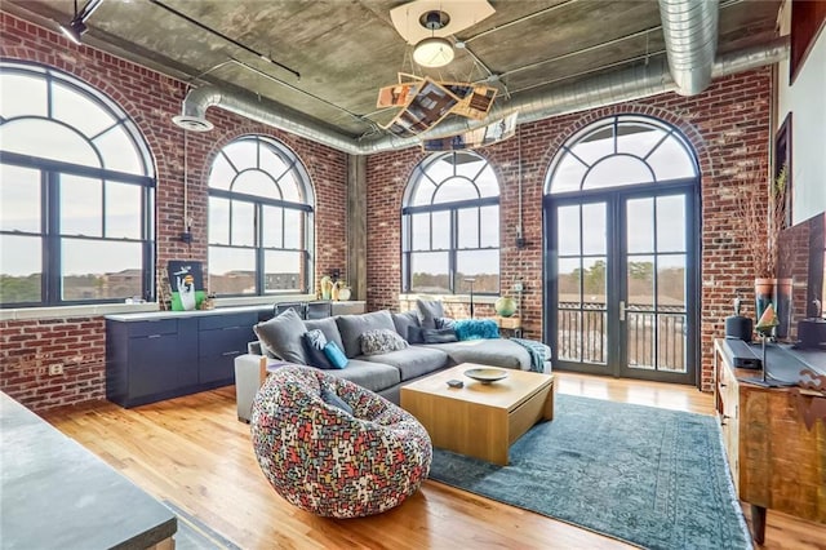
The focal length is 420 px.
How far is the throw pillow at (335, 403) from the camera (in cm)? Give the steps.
Opposite edges: (321, 391), (352, 411)
True size ≈ 22.0 cm
Size in the image = √((352 - 321)² + (411 - 391)²) = 37 px
Distance from the camera = focal length × true size / size in the image = 420 × 22.0 / 37 = 249.7 cm
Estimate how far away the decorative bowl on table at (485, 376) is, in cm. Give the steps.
Opposite edges: (464, 374), (507, 374)
True size ≈ 34.7 cm
Size in the image = 507 - 464 = 43 px
Distance from the camera = focal length × true size / size in the image = 420 × 34.7 / 43 = 338.9 cm
